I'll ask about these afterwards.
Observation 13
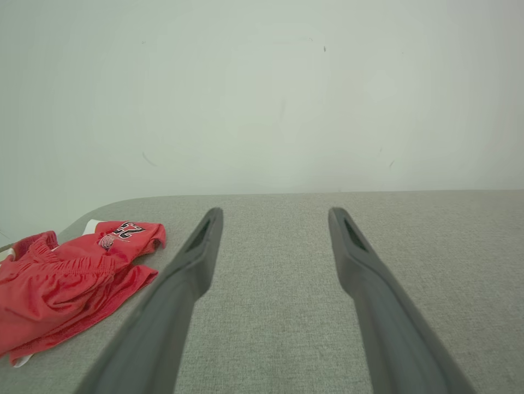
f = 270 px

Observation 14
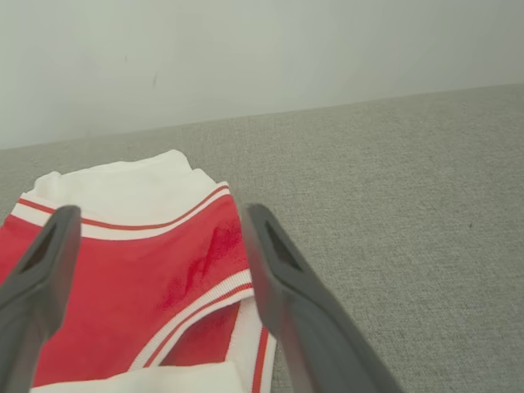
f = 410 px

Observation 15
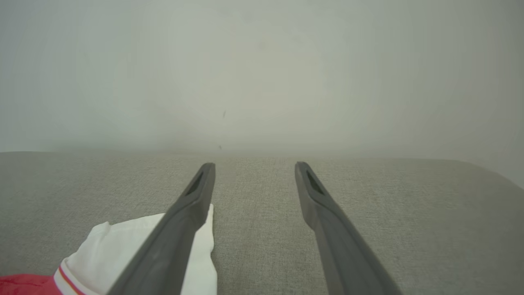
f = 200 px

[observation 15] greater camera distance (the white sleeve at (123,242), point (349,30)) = Point (349,30).
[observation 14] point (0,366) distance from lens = 59 mm.
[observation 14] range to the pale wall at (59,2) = 440 mm.
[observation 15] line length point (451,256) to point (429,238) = 21 mm.
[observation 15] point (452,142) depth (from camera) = 381 mm.
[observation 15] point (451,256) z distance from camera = 180 mm.
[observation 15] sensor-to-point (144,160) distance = 260 mm.
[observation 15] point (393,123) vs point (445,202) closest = Point (445,202).
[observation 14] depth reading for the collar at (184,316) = 188 mm.
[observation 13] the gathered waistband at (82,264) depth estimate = 232 mm.
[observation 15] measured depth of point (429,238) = 193 mm.
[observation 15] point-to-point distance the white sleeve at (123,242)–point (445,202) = 349 mm.
